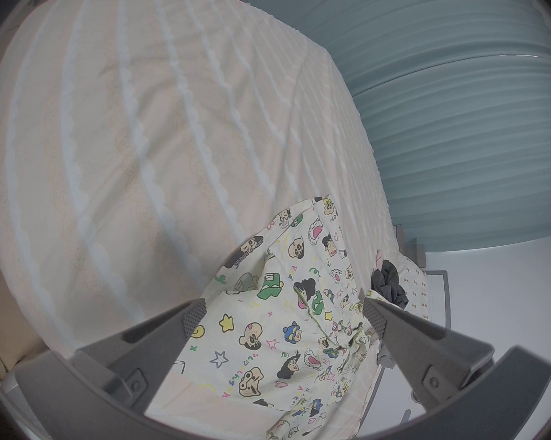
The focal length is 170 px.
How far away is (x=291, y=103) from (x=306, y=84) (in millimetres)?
190

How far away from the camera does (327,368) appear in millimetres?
305

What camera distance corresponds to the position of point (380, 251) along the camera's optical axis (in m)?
0.73

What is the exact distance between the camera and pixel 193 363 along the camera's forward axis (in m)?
0.14

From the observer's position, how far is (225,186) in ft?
0.70

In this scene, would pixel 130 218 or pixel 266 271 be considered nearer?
pixel 130 218

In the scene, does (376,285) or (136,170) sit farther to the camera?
(376,285)

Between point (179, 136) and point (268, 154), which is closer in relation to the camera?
point (179, 136)

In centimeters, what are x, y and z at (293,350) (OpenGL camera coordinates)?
(3.0, -23.7, -25.4)

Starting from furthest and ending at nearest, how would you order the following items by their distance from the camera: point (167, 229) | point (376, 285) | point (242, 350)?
point (376, 285) → point (242, 350) → point (167, 229)

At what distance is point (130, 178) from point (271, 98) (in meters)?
0.30

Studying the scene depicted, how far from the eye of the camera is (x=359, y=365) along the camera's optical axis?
41.4 cm

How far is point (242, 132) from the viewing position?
0.794 feet

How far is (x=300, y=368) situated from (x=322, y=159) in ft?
1.60

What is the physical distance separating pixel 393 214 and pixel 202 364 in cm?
178.9

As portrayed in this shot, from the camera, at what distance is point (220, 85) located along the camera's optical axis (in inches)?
8.58

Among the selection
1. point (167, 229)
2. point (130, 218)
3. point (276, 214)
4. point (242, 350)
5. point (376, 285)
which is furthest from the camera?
point (376, 285)

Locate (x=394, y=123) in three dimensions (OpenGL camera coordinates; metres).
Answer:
(0.925, 0.759, -1.007)

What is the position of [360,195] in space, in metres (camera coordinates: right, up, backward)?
(0.334, 0.096, -0.612)

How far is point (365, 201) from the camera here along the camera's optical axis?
66.0 cm

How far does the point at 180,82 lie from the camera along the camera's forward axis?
17.3 cm

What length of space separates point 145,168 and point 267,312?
9.49 inches

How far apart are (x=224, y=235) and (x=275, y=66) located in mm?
434
